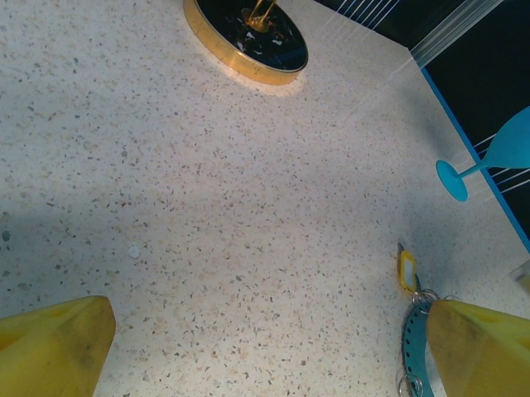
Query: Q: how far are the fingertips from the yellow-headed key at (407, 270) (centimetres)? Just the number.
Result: 28.8
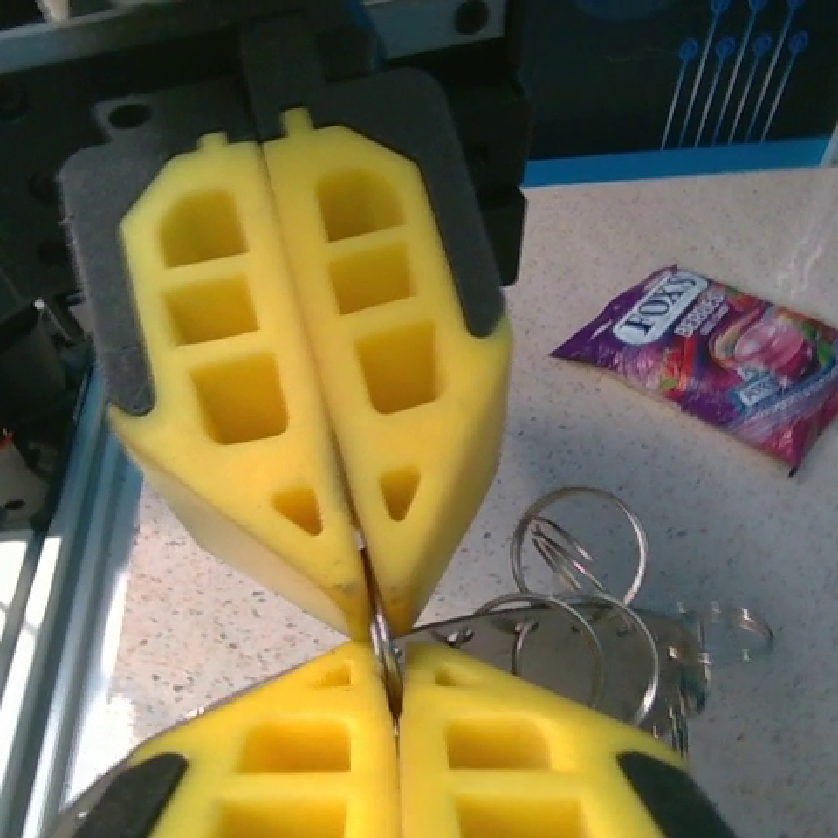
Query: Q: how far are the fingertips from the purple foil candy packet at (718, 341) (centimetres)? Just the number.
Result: 40.7
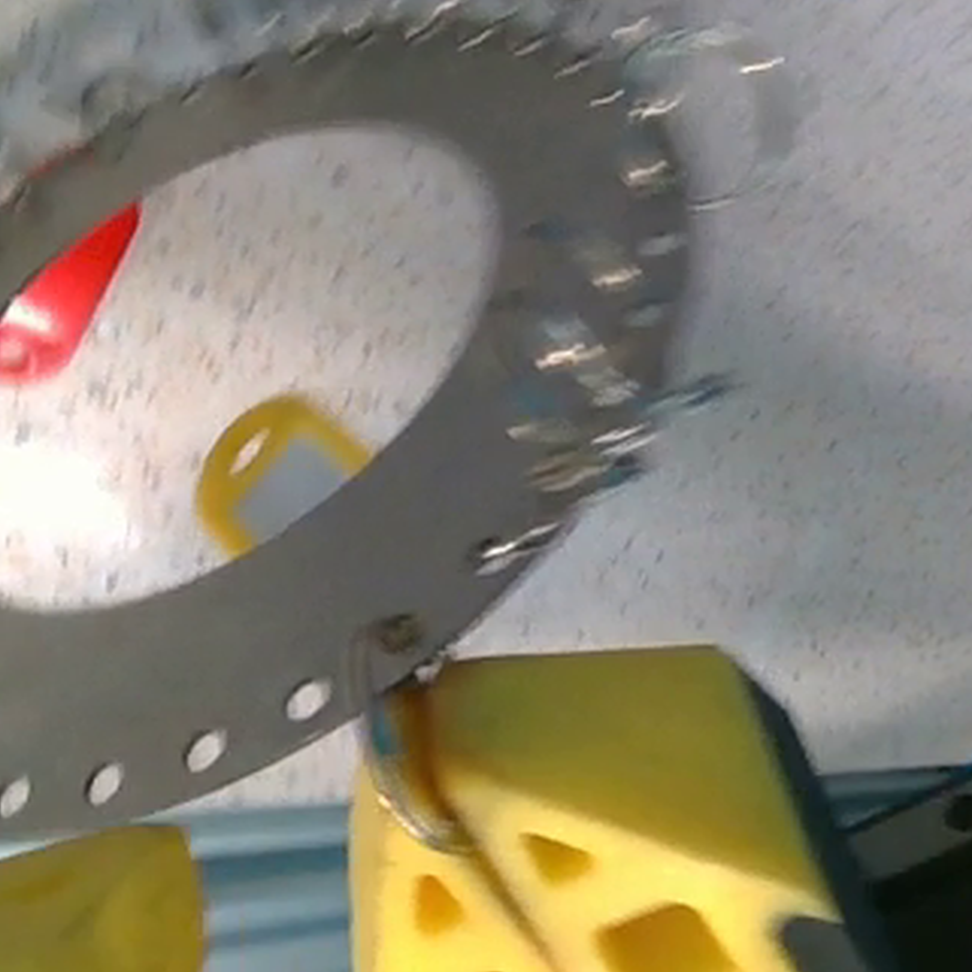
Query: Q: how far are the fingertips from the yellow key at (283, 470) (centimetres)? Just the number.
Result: 21.3
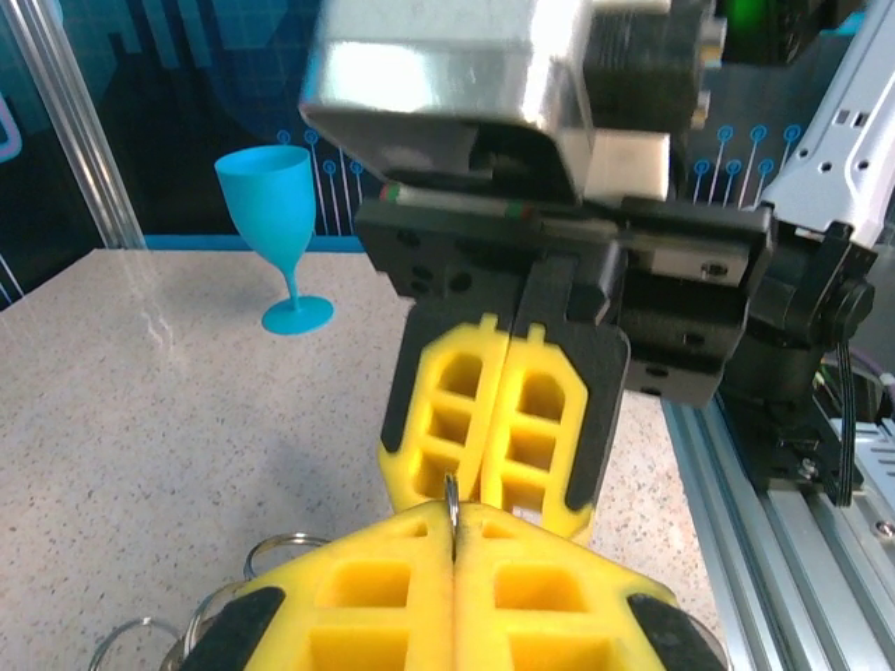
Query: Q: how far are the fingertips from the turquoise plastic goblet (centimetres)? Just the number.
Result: 44.4
